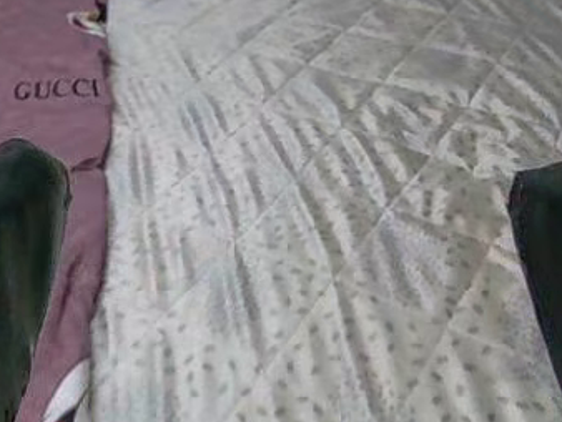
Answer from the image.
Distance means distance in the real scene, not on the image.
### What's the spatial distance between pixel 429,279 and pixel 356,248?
About 0.065 m.

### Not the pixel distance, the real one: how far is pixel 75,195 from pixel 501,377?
About 0.386 m.

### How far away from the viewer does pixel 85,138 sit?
About 0.683 m.

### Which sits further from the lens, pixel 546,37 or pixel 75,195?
Pixel 546,37.

